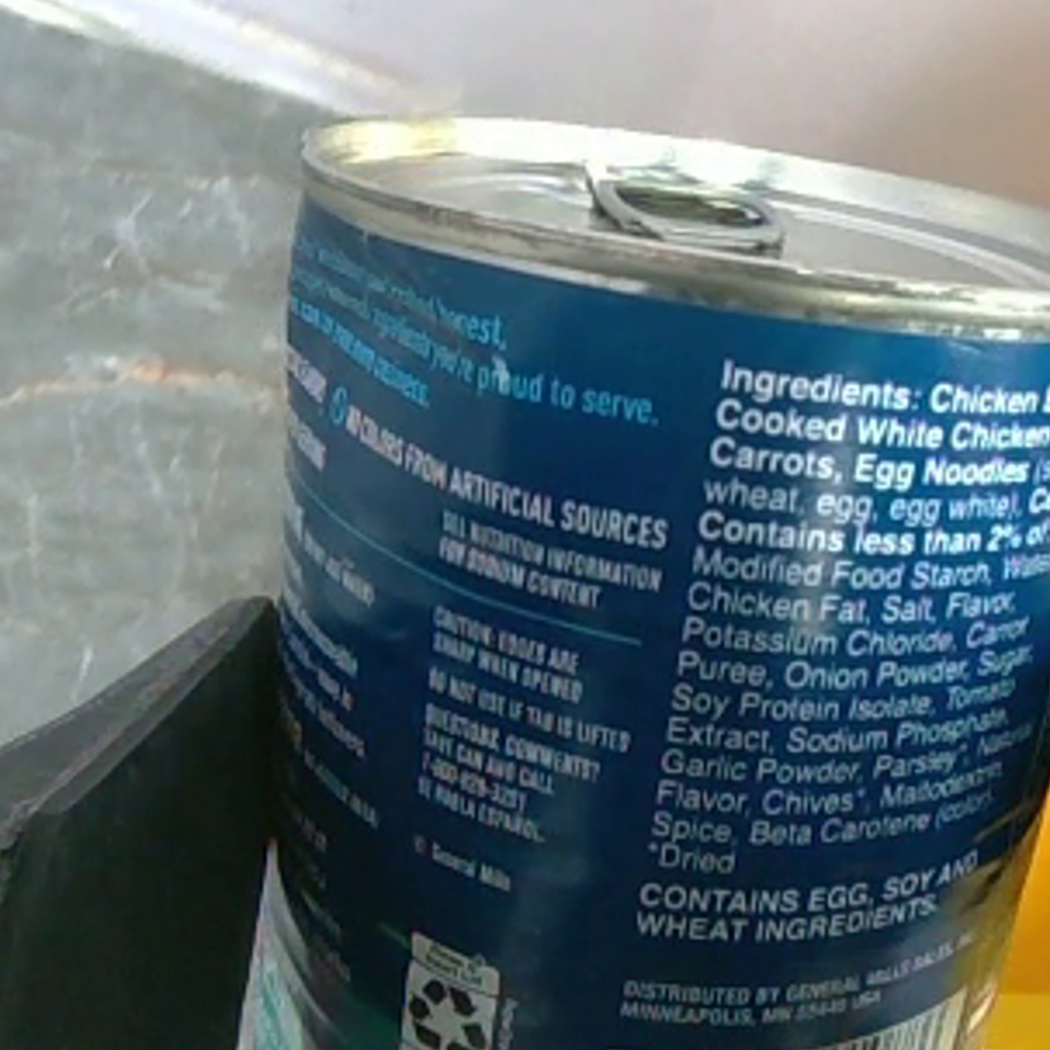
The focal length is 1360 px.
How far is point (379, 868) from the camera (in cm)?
11.0
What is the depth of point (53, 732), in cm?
10.6
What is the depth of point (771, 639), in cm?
9.9
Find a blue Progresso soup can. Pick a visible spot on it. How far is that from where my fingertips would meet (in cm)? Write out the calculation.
Where the fingertips would meet: pixel (678, 626), depth ≈ 14.9 cm
Blue Progresso soup can: pixel (715, 462), depth ≈ 9.5 cm
Ahead = object depth − fingertip depth = 9.5 − 14.9 = -5.4 cm
Right of the fingertips ≈ 0.3 cm
Down from the fingertips ≈ -1.8 cm
Total distance = √(ahead² + right² + down²) = √((-5.4)² + 0.3² + (-1.8)²) = 5.7 cm
